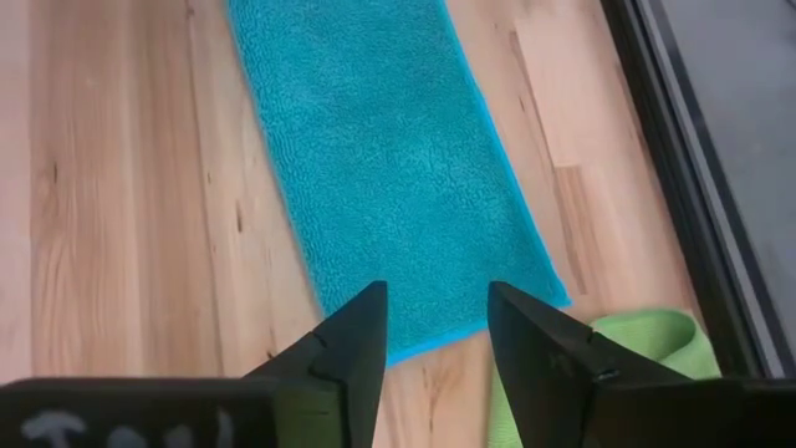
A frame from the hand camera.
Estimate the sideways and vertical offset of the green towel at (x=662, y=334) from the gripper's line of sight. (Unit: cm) 16.7 to the right, 10.8 down
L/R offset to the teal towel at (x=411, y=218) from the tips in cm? 0.4 to the left
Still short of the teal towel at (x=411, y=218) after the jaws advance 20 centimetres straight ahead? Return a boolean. False
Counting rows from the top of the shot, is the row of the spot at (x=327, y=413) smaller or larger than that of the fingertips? Larger
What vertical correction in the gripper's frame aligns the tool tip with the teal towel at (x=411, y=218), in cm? 2.6 down
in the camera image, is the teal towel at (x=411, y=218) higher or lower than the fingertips Higher
